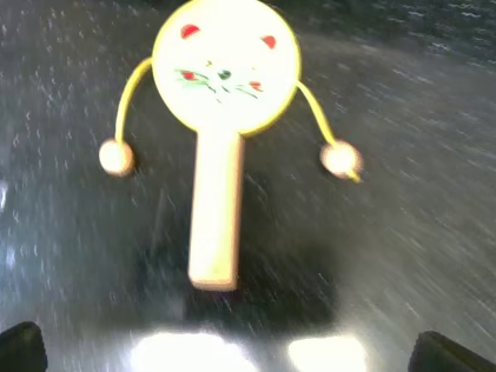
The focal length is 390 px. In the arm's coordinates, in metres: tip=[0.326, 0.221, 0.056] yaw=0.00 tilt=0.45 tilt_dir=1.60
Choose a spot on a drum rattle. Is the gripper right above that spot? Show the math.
Drum rattle: at (225, 59)
Going straight down, the gripper lands at: (231, 296)
Gap right in the picture ≈ -0.004 m
Gap up in the picture ≈ 0.079 m
Picture right, in the arm's axes = (cos(yaw), sin(yaw)) = (cos(0.00), sin(0.00)) = (1.000, 0.000)
Picture up, in the arm's axes = (-sin(yaw), cos(yaw)) = (0.000, 1.000)
Move = gap right × picture right + gap up × picture up = -0.004 × (1.000, 0.000) + 0.079 × (0.000, 1.000) = (-0.004, 0.079) m
Goal = tip + move = (0.326, 0.221) + (-0.004, 0.079) = (0.322, 0.300) m
Distance to move = √((-0.004)² + 0.079²) = 0.079 m
Lined up (within 0.02 m)? 0.079 ≥ 0.02, so no
